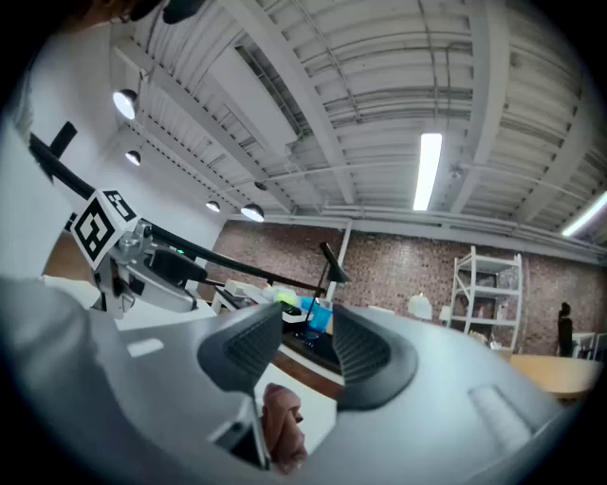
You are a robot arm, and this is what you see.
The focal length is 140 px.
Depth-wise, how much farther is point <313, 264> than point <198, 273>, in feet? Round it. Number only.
10

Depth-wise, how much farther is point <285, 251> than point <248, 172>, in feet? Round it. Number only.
3

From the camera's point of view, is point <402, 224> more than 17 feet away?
No

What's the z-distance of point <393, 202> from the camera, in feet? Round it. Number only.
8

